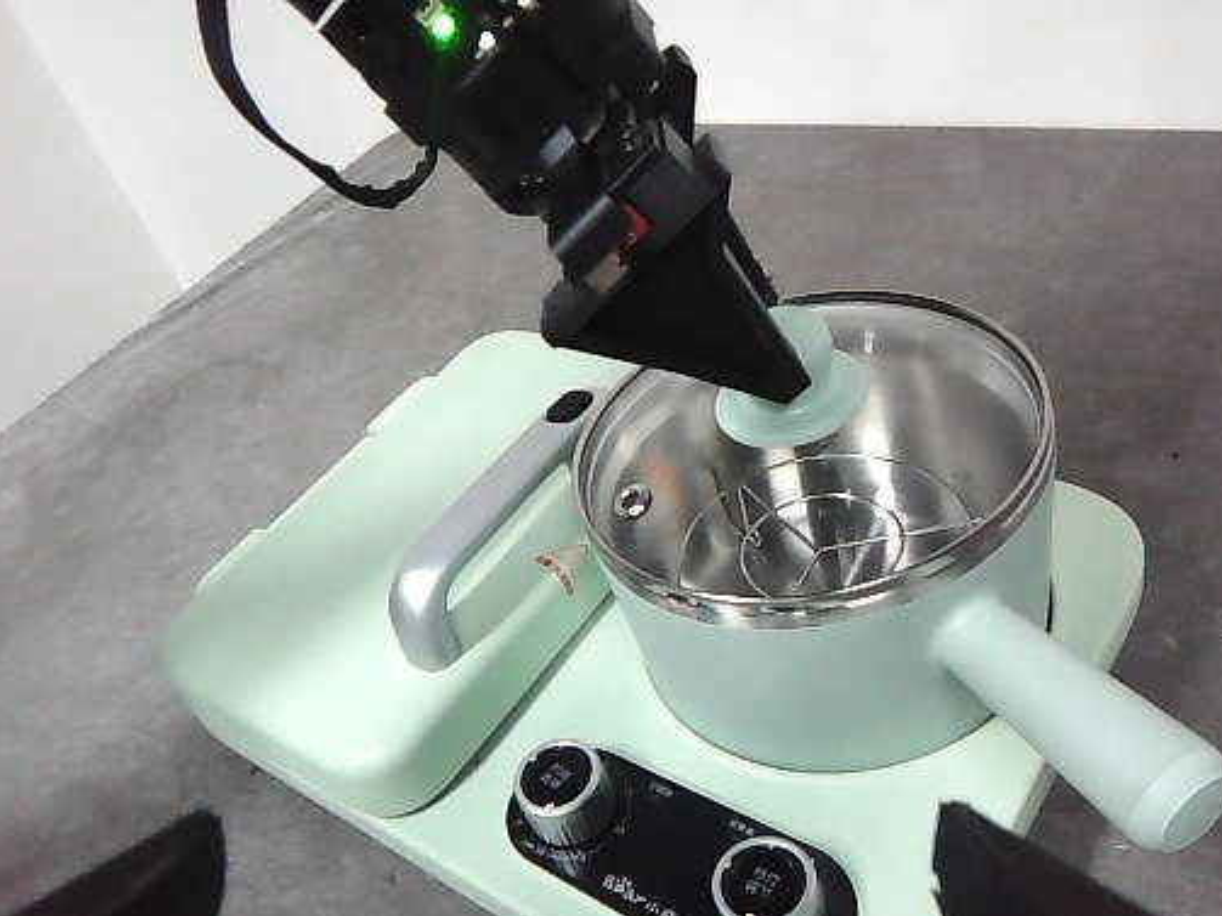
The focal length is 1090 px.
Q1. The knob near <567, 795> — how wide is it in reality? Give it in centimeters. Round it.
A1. About 3 centimeters

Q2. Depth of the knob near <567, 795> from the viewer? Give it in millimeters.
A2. About 380 millimeters

